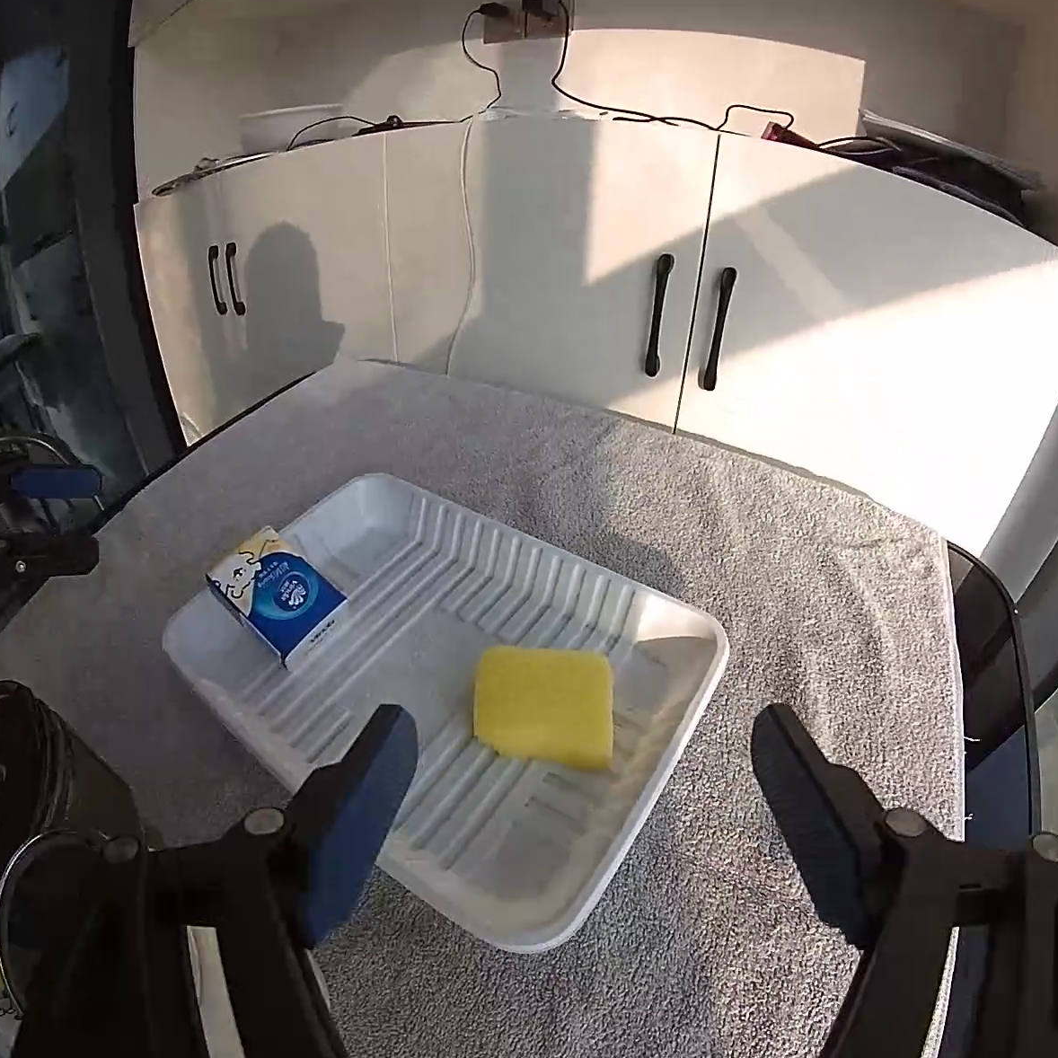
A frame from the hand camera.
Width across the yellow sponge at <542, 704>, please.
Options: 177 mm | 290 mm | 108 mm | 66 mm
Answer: 66 mm
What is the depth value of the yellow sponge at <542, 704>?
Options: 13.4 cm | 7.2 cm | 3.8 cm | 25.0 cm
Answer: 25.0 cm
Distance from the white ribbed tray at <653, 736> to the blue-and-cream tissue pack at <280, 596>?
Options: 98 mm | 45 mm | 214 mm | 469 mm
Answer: 214 mm
